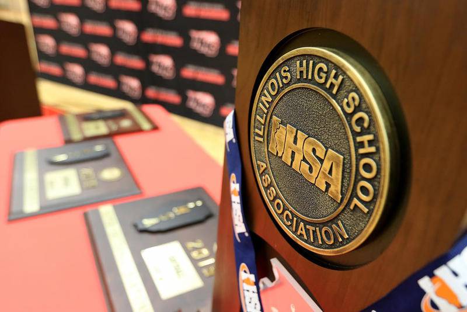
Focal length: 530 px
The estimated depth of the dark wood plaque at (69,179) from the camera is 122.8 centimeters.
